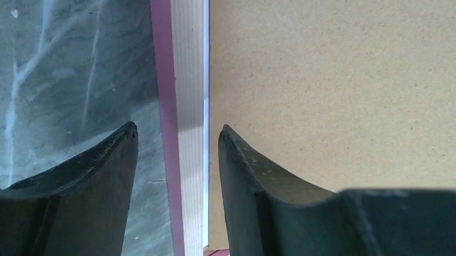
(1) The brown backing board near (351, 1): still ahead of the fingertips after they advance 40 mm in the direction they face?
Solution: Yes
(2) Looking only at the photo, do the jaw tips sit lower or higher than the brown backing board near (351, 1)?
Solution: In the photo, the jaw tips appear lower than the brown backing board near (351, 1).
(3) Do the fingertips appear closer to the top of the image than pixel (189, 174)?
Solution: Yes.
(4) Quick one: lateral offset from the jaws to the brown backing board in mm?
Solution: Relative to the jaws, the side-to-side position of the brown backing board is 92 mm to the right.
